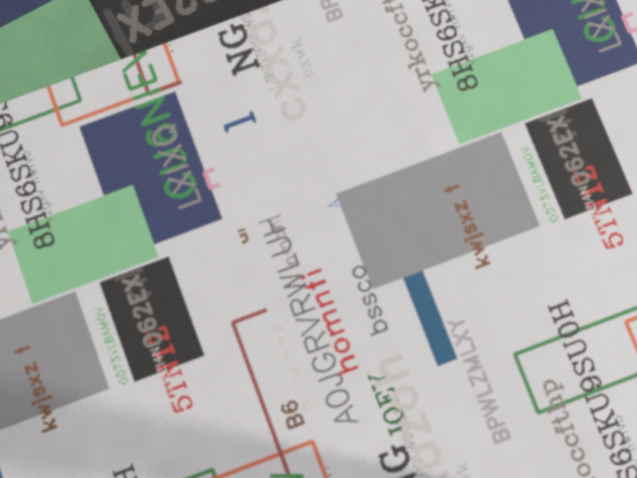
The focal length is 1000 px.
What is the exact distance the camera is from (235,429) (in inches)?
6.14

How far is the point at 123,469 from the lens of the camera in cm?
15.5

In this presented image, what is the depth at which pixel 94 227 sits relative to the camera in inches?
6.33

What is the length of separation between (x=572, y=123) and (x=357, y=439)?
62mm

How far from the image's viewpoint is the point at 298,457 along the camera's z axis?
0.155 m

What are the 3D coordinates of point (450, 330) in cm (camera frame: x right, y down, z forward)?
(2.1, 1.5, 15.8)

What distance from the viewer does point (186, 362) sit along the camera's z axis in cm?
15.7

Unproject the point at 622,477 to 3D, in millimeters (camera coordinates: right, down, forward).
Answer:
(47, 37, 154)

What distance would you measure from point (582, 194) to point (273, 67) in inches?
2.14

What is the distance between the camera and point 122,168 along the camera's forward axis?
162mm

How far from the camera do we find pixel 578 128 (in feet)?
0.534

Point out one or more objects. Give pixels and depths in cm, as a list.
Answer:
- book (355, 295): 15.9 cm

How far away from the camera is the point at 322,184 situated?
6.36 inches
